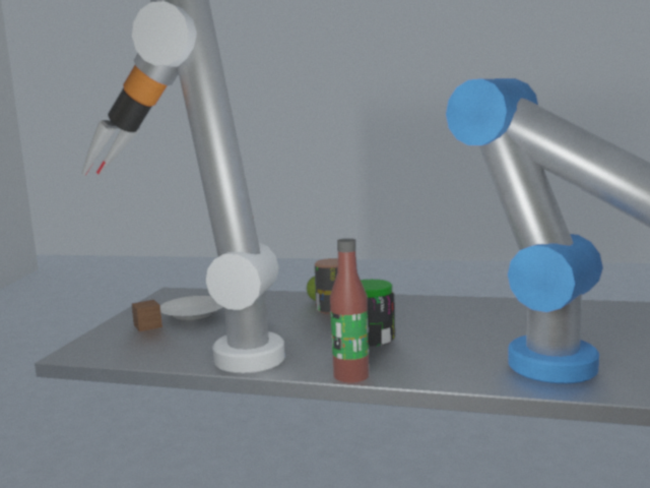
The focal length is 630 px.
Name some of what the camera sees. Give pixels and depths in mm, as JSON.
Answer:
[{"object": "bottle", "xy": [348, 318], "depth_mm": 1017}, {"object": "cube", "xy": [146, 315], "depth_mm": 1321}, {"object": "plate", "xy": [191, 307], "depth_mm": 1461}]

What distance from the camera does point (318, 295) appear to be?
1.392 metres

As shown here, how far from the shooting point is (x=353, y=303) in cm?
101.3

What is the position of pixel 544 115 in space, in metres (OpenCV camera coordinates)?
(0.338, -0.198, 1.004)

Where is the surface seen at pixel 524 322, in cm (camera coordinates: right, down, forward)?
(39.6, 15.7, 129.5)

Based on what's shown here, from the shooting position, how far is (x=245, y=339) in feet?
3.604

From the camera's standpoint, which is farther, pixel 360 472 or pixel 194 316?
pixel 360 472

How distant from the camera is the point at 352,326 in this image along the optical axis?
1020mm

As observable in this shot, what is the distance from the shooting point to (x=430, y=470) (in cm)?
245.5

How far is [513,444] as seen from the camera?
103.33 inches

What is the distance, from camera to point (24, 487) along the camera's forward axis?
94.05 inches

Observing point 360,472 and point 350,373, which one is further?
point 360,472

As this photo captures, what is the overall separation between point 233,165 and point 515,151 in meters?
0.453

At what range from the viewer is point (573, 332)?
102.7 centimetres

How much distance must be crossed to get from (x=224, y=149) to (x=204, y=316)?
1.580 feet

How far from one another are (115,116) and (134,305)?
1.451 ft

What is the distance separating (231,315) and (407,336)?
358mm

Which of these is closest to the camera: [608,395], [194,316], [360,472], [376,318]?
[608,395]
